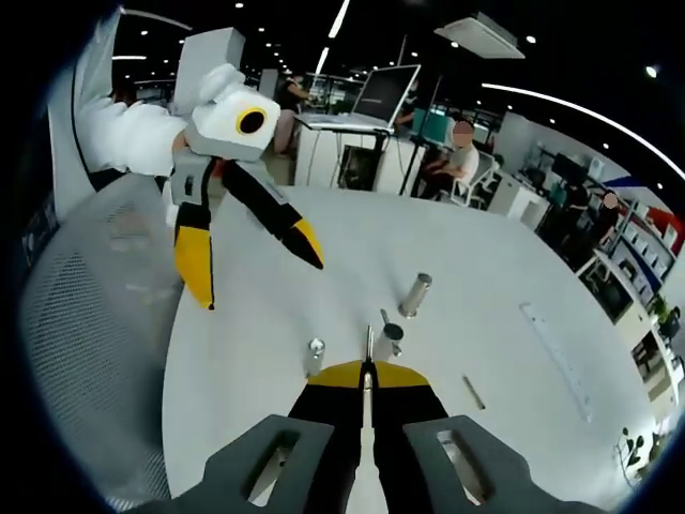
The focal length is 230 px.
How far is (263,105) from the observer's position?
14.0cm

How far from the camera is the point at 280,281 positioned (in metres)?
0.297

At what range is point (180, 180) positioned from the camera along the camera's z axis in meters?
0.124

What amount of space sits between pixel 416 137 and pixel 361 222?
1.615 meters

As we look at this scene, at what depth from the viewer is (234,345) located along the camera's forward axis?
208 millimetres

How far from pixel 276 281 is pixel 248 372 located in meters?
0.134

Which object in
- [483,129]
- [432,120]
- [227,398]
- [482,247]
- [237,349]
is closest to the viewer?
[227,398]

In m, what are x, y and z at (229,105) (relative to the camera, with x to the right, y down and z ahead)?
(-0.095, -0.118, 0.121)

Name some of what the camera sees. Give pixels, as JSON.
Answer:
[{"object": "thin grey metal cotter pin", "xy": [370, 346]}]

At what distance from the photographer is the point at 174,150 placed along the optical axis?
13.7 cm

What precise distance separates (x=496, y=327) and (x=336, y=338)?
0.844 feet

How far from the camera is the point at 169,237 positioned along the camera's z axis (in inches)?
9.75

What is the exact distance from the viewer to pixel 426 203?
64.8 centimetres

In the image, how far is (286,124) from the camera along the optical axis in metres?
2.830

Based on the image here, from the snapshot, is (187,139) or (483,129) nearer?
(187,139)

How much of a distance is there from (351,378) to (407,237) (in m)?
0.400

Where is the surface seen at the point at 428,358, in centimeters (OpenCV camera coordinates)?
(8.8, 11.5, 24.8)

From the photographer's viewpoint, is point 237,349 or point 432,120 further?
point 432,120
